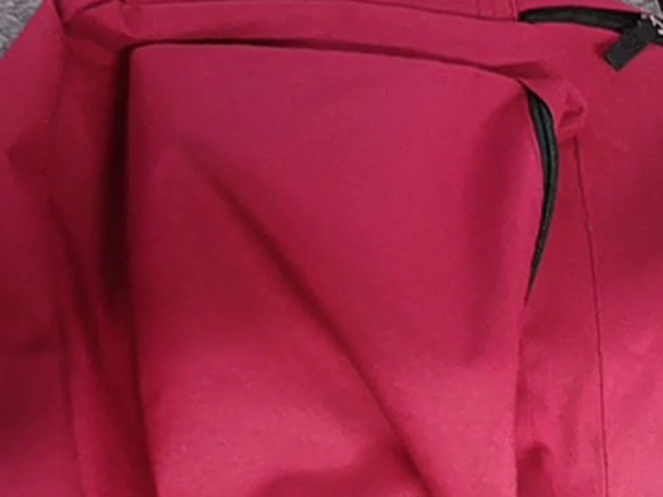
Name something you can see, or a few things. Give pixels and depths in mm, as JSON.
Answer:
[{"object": "student bag", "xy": [340, 294], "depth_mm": 187}]

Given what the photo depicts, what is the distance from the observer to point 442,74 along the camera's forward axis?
0.22m

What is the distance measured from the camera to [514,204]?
0.19m

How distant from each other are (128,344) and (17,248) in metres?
0.05

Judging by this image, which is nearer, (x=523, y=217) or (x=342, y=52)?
(x=523, y=217)

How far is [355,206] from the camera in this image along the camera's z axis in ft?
0.63

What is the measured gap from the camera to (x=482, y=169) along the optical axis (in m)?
0.20

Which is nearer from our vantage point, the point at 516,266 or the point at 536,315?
the point at 516,266

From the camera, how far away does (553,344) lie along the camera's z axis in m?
0.24

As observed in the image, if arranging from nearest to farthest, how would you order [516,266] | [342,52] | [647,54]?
[516,266] < [342,52] < [647,54]

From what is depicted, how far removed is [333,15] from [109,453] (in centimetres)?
17.4

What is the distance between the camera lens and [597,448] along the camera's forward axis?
23.7cm

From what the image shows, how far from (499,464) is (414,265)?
0.07m

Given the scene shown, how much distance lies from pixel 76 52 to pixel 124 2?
2.6cm

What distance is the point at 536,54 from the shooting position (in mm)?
253

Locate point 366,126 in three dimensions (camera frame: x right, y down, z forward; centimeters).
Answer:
(1.1, -3.9, 20.1)

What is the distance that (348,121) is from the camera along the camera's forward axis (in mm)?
201

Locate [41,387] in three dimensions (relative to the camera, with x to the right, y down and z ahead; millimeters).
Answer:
(-82, 39, 164)
